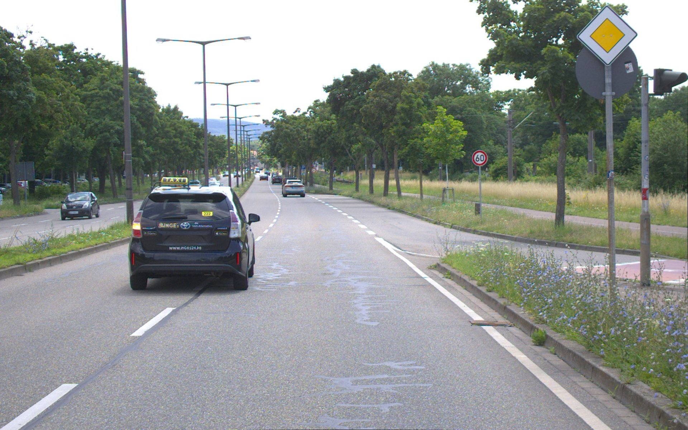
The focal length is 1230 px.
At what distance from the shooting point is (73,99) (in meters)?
79.5

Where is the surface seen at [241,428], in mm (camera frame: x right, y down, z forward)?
(-648, 1400, 7942)

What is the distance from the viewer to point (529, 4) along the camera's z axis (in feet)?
133

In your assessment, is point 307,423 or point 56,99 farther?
point 56,99

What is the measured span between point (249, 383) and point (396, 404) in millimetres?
1533

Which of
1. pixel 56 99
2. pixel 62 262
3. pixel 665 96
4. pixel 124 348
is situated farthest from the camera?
pixel 56 99

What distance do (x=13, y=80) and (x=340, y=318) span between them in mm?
58554

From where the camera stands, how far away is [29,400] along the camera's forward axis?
8.98 m

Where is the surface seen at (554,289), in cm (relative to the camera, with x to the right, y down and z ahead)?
(221, 81, 1271)

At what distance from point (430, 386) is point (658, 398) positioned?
1954 mm

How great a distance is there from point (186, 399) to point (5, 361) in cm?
270

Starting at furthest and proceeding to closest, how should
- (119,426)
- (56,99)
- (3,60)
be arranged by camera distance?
(56,99) > (3,60) > (119,426)

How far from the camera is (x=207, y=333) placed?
43.1 ft

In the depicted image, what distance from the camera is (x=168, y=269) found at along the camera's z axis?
16.9 meters

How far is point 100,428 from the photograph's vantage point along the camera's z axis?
26.1 feet

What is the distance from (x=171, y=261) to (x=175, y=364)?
250 inches

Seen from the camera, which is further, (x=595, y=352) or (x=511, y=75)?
(x=511, y=75)

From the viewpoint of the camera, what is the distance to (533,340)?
1273cm

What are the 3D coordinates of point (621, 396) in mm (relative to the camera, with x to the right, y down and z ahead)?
(2068, 1366, 9091)

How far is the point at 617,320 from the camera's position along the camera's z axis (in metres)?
10.1

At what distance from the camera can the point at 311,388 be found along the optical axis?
965cm

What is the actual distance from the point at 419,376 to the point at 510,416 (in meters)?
1.85

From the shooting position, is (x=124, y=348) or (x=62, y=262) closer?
(x=124, y=348)
